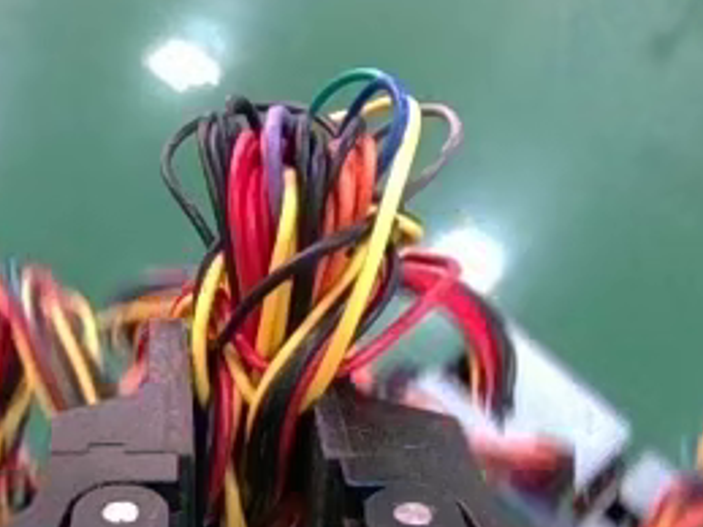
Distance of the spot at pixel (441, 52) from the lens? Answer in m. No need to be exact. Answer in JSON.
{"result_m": 2.9}
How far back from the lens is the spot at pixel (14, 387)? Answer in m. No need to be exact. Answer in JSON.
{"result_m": 0.4}
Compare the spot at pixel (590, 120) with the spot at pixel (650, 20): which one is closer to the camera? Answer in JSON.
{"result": "spot at pixel (590, 120)"}
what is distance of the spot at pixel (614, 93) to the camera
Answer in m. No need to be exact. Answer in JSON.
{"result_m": 3.1}
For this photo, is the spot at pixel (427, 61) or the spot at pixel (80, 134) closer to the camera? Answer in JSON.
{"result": "spot at pixel (80, 134)"}
